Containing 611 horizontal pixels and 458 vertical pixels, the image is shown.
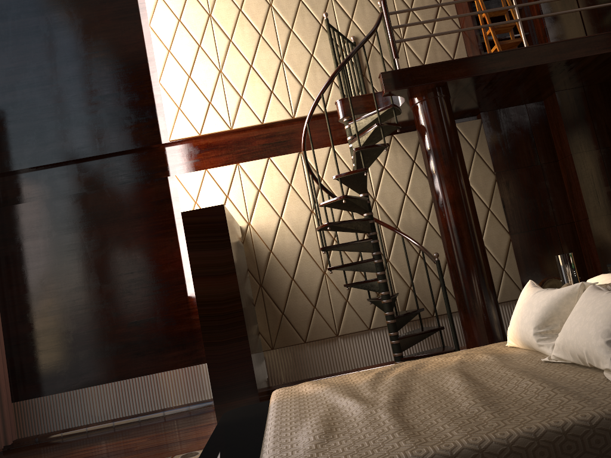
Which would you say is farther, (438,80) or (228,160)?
(228,160)

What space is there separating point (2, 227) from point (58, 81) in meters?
1.48

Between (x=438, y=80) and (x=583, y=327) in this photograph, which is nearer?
(x=583, y=327)

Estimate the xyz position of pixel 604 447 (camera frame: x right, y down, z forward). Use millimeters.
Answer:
(759, 555, 1342)

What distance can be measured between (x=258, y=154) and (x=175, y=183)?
0.83m

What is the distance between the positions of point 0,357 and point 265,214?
2.63 metres

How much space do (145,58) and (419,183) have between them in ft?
9.56

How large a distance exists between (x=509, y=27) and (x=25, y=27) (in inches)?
180

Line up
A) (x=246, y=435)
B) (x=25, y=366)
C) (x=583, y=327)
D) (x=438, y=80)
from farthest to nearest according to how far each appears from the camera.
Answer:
(x=25, y=366) > (x=438, y=80) > (x=246, y=435) > (x=583, y=327)

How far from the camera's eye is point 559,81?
183 inches

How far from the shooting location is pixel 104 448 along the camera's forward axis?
387 centimetres

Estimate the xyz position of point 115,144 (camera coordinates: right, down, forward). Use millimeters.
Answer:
(-1808, -809, 5034)

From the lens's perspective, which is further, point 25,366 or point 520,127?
point 520,127

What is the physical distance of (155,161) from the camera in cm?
509

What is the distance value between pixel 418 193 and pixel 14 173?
3.85m

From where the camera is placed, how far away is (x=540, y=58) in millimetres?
4126

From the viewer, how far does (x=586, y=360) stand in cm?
180

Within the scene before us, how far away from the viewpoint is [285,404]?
2300 millimetres

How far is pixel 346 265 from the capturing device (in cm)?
447

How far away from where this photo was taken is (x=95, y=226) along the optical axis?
4.93m

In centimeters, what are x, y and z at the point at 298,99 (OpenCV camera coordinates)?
(-7, -125, 512)

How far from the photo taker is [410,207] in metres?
5.01

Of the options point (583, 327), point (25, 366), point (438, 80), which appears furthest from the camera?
point (25, 366)
